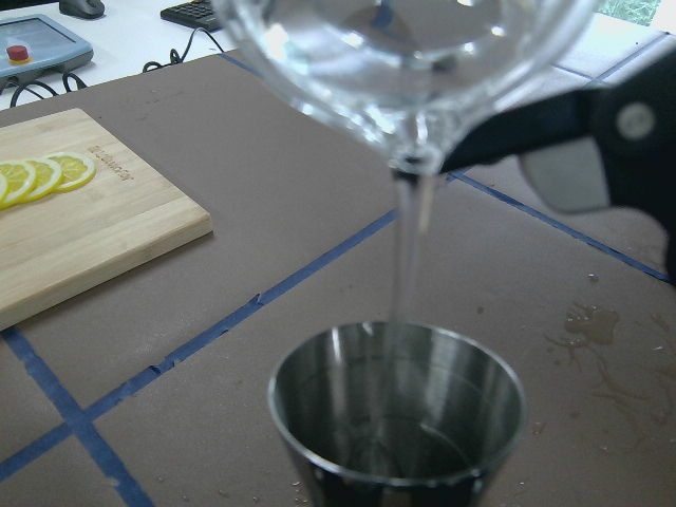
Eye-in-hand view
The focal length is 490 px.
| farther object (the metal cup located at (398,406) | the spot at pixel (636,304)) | the spot at pixel (636,304) |
